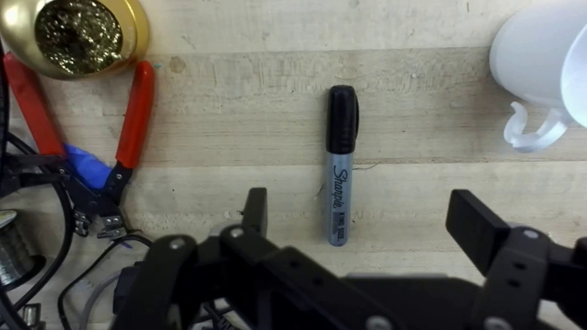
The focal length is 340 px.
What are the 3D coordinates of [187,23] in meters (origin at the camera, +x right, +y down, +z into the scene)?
(-0.078, -0.104, 0.244)

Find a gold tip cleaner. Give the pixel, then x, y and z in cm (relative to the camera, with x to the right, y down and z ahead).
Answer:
(133, 27), at (-10.7, -9.2, 22.3)

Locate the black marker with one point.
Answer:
(340,184)

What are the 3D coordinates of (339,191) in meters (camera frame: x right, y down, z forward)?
(0.036, 0.021, 0.273)

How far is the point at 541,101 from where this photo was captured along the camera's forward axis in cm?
20.5

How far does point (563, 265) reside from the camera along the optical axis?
11.0 centimetres

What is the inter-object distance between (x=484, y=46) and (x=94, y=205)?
339 mm

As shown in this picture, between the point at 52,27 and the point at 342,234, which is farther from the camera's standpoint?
the point at 342,234

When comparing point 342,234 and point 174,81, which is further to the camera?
point 342,234

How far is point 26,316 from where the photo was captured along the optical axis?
29.8 centimetres

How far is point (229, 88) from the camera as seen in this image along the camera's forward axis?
262 mm

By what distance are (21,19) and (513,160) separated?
1.160ft

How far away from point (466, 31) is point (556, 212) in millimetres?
186

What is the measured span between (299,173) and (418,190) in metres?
0.105

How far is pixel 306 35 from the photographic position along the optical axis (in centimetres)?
24.6

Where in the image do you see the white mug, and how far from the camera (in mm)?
(534, 60), 196 mm

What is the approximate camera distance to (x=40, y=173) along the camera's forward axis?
0.282 metres

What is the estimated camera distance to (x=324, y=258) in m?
0.327

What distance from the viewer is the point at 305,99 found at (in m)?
0.265

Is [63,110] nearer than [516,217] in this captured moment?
Yes
